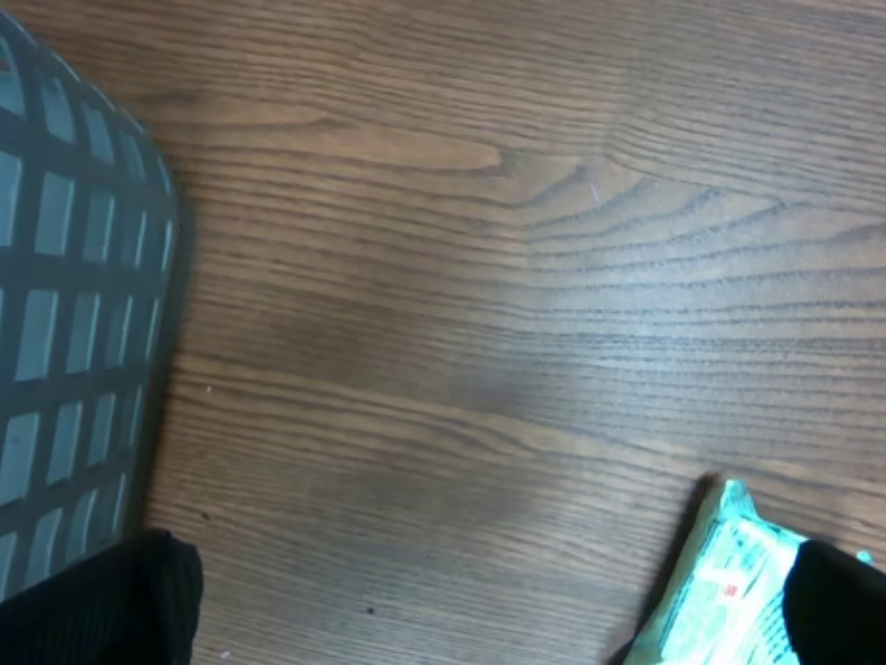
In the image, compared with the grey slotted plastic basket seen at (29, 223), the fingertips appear lower.
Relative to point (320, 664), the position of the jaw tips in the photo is higher.
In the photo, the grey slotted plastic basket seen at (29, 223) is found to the left of the gripper.
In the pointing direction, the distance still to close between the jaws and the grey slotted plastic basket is 9.2cm.
